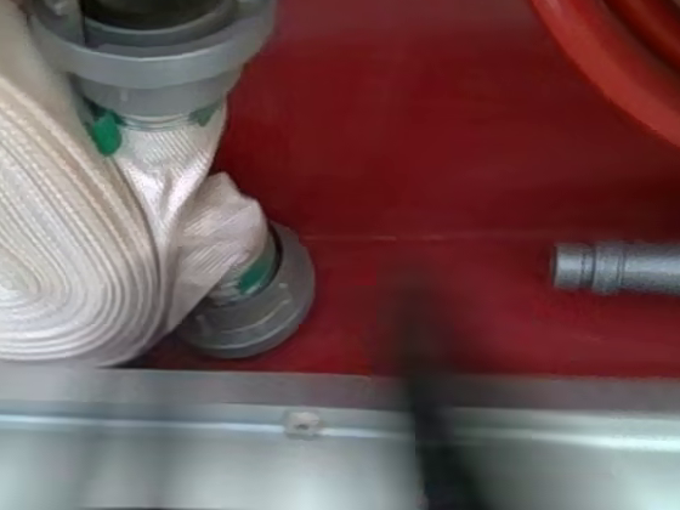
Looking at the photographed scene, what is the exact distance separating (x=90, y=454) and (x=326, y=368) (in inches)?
6.54

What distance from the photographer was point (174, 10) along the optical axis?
33.0cm

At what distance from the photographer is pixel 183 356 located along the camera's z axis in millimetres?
532

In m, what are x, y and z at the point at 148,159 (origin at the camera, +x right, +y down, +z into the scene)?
(-0.093, -0.046, 0.374)

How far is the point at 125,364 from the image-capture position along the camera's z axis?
1.656 ft

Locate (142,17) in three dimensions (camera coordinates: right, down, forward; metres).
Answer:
(-0.083, -0.099, 0.325)

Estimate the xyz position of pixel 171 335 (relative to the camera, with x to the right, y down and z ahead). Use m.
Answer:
(-0.117, 0.055, 0.529)

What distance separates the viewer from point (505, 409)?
44.9 centimetres

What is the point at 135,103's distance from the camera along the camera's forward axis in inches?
13.41

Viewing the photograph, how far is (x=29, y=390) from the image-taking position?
1.515 ft

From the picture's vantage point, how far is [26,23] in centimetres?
31.9

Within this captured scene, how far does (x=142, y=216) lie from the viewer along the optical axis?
39.9cm

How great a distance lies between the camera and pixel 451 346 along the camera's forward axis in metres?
0.537
